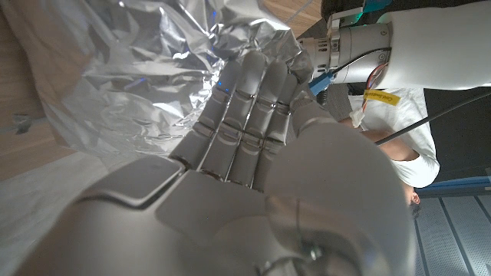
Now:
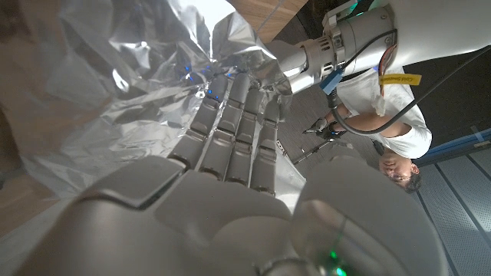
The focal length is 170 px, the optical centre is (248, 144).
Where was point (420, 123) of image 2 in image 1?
[430, 153]
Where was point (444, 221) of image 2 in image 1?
[435, 256]
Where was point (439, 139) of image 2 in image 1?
[449, 174]
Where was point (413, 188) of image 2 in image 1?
[410, 217]
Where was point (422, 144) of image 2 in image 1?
[426, 174]
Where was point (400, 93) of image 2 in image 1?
[414, 119]
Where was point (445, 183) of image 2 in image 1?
[445, 219]
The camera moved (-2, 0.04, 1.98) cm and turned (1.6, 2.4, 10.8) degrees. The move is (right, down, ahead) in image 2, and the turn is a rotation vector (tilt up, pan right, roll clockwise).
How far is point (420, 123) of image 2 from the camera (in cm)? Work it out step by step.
Same point in image 1: (430, 153)
Lens distortion: small
Corrected for the turn = (430, 153) rotated by (-1.6, -2.4, -10.8) degrees = (414, 125)
Disparity in x = 414 - 420 = -6 px, too small to triangulate
Depth ≈ 99.1 cm
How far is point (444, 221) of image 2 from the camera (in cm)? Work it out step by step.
Same point in image 1: (435, 256)
Lens distortion: small, but non-square pixels can throw off triangulation
Depth ≈ 119.7 cm
